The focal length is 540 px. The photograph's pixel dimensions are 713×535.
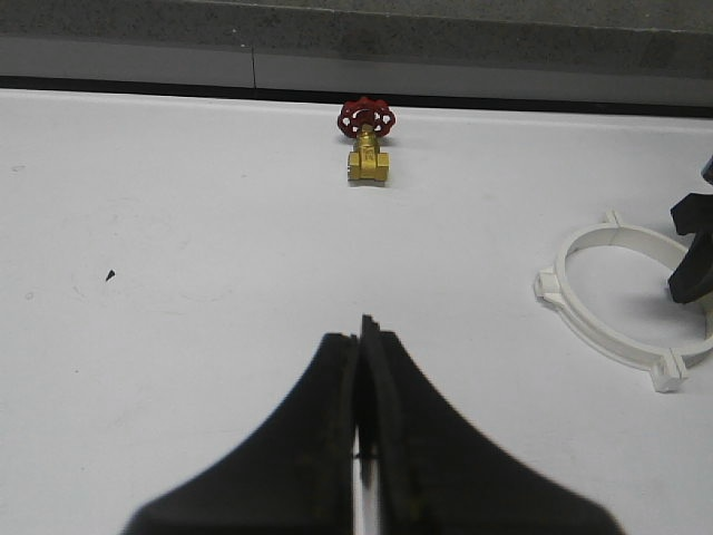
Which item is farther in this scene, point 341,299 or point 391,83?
point 391,83

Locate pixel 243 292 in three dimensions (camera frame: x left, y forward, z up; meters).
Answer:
(0.081, 0.388, -0.035)

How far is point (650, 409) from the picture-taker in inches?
13.77

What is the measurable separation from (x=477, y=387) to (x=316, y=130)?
11.29 inches

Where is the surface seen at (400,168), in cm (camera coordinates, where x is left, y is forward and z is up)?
(-3.9, 49.4, 6.7)

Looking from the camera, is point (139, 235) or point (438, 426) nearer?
point (438, 426)

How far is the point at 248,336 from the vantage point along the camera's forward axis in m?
0.364

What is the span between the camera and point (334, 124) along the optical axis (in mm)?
531

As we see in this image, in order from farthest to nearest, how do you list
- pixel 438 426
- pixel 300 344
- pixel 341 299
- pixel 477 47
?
pixel 477 47 → pixel 341 299 → pixel 300 344 → pixel 438 426

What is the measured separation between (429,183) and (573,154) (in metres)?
0.152

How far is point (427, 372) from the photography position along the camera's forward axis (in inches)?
14.05

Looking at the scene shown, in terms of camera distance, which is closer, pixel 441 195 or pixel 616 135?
pixel 441 195

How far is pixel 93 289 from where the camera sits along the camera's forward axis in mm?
379

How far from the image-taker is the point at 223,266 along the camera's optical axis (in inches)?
15.80

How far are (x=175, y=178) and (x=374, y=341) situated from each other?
383 millimetres

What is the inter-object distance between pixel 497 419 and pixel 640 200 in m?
0.267

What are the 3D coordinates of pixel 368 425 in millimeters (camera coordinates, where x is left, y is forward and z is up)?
(-2, 103, -34)

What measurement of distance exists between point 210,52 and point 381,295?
0.951 feet

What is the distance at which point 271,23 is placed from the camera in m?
0.486

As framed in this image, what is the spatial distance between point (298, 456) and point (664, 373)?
0.353 m

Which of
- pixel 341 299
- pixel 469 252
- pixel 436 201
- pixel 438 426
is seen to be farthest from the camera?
pixel 436 201

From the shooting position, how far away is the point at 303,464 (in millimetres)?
70

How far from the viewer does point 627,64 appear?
20.89 inches
